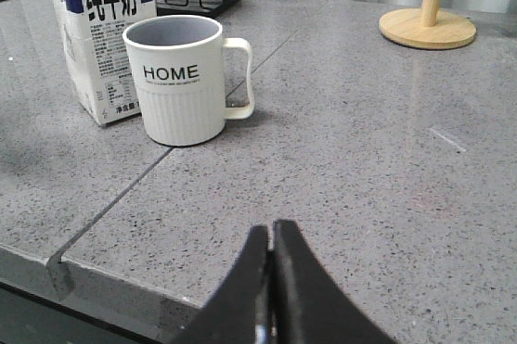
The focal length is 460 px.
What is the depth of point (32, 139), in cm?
42.5
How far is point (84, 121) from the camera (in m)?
0.45
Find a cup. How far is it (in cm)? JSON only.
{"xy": [176, 80], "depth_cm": 37.1}
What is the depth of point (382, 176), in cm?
36.7
